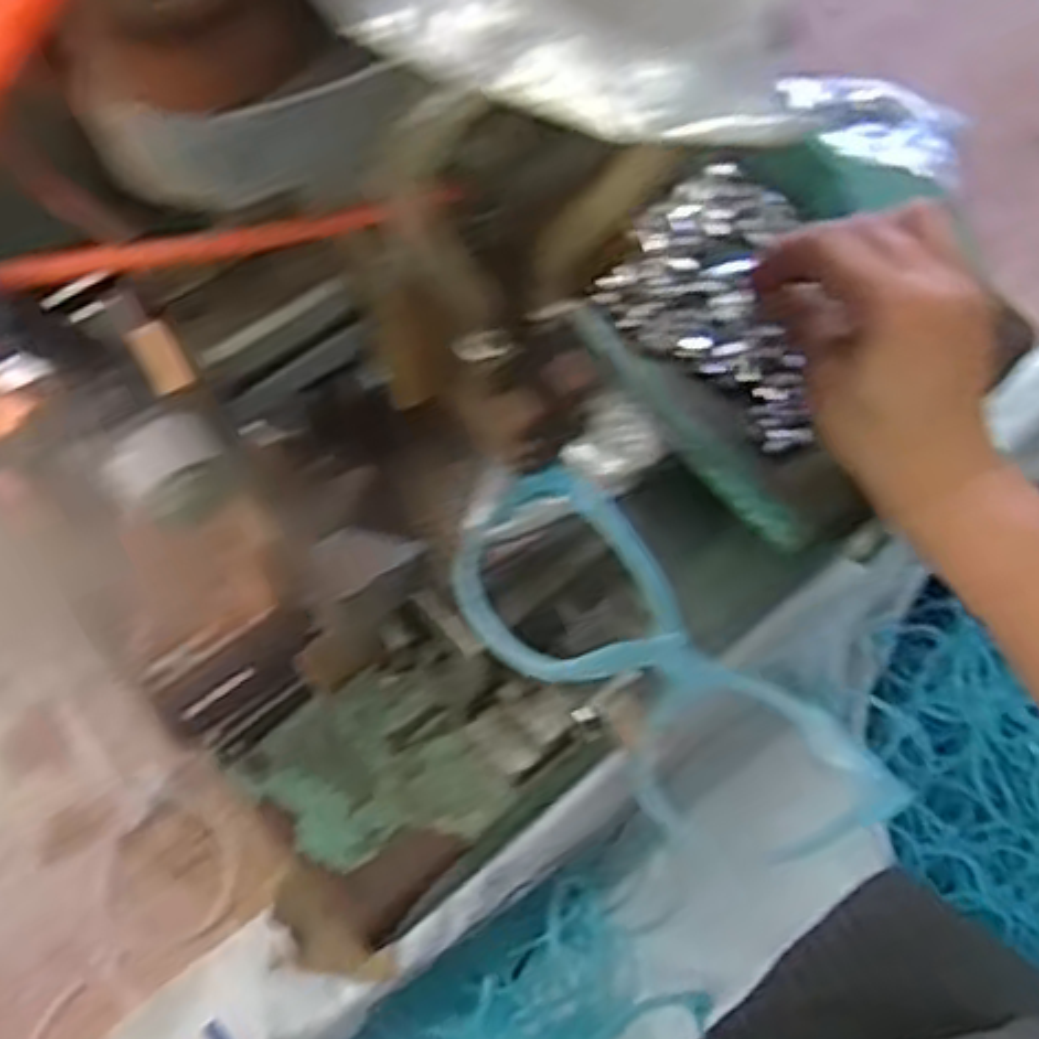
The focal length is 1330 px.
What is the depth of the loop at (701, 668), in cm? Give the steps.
Edges: (480, 502), (827, 846)
Physical size ≈ 13.2 cm
Size in pixels = √((827 − 480)² + (846 − 502)²) = 489 px
Distance = focal length × physical size / size in pixels = 1330 × 13.2 / 489 = 35.9 cm
